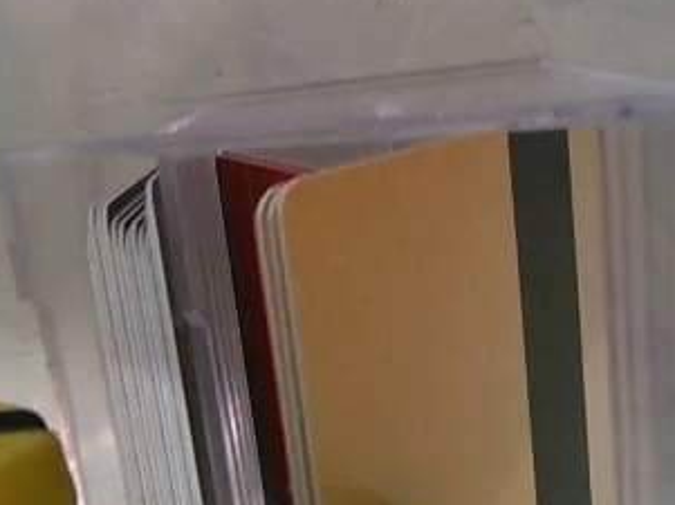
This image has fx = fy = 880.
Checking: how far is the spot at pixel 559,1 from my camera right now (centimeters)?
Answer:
14.0
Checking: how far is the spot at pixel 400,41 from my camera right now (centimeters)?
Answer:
15.0
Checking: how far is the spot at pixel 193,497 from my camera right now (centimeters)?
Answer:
11.8
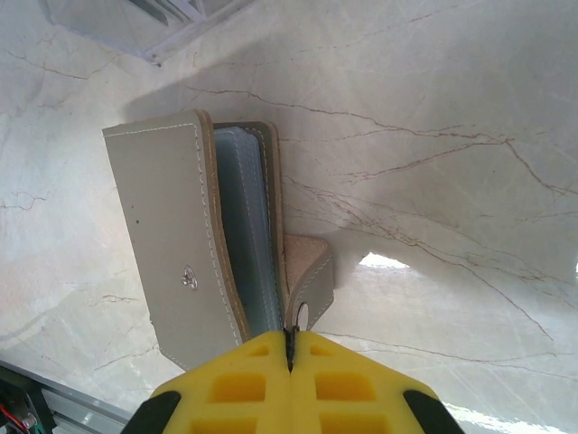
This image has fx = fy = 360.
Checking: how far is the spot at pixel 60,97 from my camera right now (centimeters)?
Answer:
16.7
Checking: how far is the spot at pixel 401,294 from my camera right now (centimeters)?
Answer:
11.8
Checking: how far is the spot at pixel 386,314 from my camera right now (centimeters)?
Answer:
12.3
